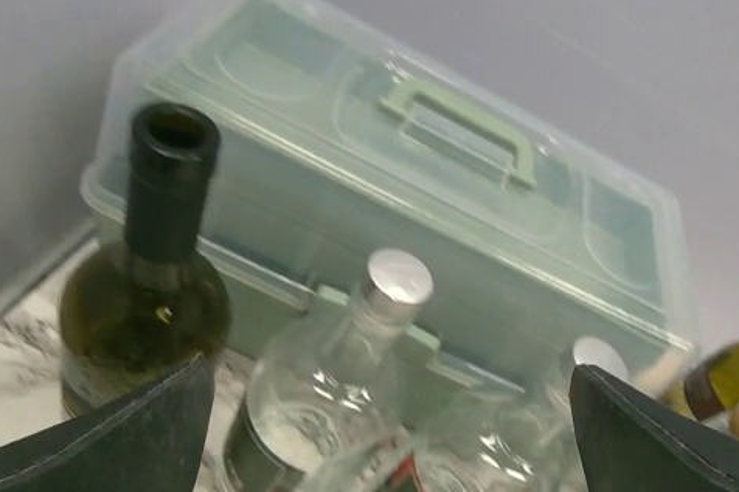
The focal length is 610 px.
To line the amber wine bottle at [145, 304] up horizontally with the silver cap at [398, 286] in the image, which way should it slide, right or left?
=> right
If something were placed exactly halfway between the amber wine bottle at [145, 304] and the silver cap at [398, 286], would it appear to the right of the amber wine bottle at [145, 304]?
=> yes
